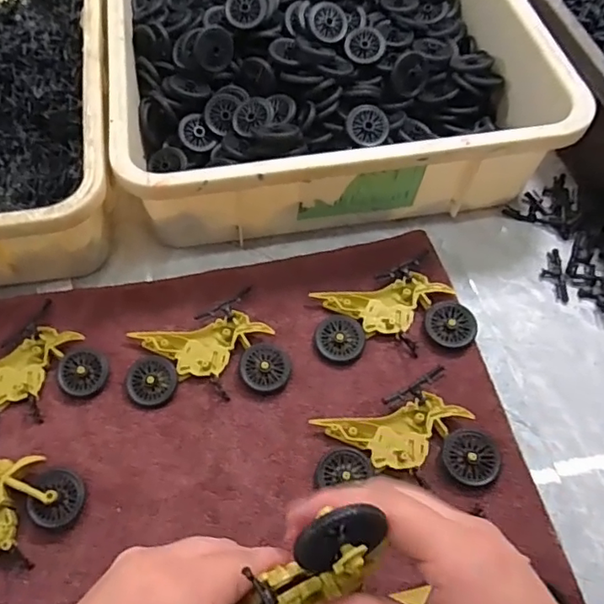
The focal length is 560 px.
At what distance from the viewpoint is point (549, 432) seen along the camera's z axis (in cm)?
41.3

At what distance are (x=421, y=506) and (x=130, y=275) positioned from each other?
315 mm

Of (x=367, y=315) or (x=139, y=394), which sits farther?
(x=367, y=315)

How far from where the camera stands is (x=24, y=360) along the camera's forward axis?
1.303 ft

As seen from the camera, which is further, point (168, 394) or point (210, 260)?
point (210, 260)

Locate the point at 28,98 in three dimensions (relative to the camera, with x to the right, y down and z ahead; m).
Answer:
(-0.256, -0.190, 0.494)

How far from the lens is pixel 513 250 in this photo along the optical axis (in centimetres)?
49.3

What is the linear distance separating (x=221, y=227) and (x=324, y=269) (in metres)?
0.09

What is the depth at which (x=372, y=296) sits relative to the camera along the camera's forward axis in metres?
0.45

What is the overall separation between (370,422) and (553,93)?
0.29 m

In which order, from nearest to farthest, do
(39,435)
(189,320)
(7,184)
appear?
(39,435), (189,320), (7,184)

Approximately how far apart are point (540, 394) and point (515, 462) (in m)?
0.06

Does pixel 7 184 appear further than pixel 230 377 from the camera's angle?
Yes

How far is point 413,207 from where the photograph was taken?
484mm

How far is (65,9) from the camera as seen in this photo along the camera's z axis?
55.8cm

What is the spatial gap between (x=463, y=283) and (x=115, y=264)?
0.954 feet

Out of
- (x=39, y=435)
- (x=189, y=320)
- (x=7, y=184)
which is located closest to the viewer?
(x=39, y=435)

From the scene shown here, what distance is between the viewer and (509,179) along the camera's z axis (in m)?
0.49

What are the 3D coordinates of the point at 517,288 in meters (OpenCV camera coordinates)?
(0.172, -0.011, 0.475)

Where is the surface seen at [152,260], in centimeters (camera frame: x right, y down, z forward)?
(-13.0, -3.5, 46.8)

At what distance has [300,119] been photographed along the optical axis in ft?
1.60

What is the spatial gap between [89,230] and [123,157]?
0.07 meters

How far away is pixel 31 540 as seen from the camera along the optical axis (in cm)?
34.1
